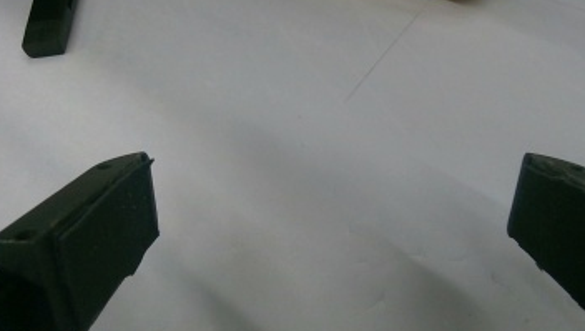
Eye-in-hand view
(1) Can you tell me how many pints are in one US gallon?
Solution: 8 pints
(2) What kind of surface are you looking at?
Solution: It is a plain, smooth, whitish-grey surface with faint shadows and a thin line on it.
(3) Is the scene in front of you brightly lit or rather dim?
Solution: Rather dim
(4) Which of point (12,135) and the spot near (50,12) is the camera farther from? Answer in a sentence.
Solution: The spot near (50,12) is the farther one.
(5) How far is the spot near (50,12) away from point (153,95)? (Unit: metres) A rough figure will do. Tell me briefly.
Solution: approx 0.07 m
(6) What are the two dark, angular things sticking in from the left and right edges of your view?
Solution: They look like the fingers of my own gripper.
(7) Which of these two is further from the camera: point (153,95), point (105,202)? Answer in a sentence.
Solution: Point (153,95) is more distant.
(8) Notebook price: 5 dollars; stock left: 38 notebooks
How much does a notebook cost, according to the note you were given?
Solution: 5 dollars
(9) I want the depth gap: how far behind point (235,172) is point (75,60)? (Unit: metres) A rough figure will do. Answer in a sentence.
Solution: Point (75,60) sits 0.03 m further back.
